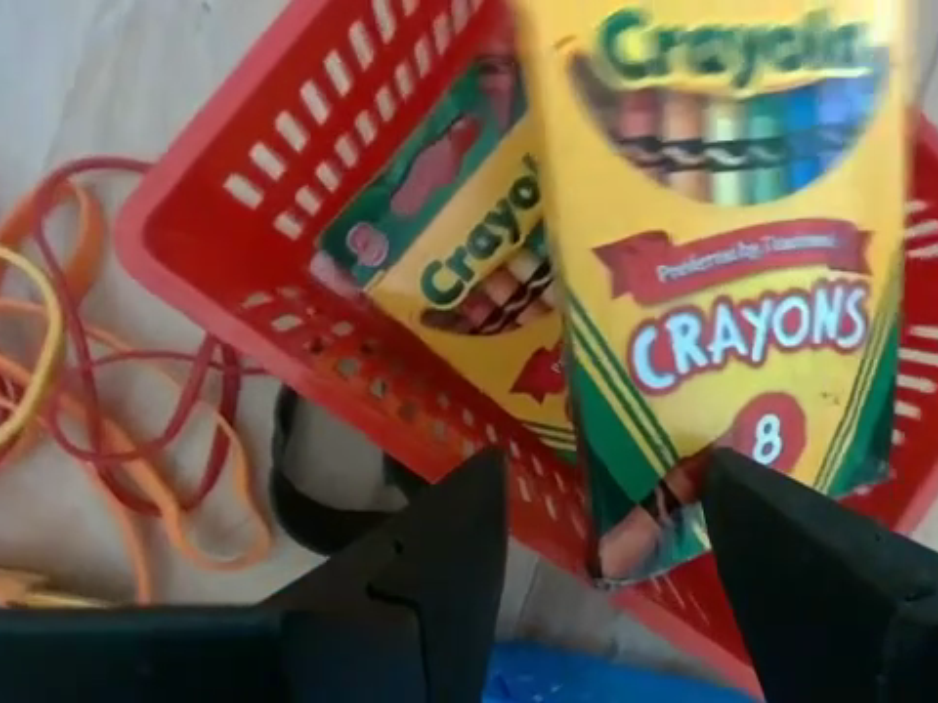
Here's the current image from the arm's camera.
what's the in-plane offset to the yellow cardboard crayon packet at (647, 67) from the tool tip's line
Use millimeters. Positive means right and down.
[3, -63]
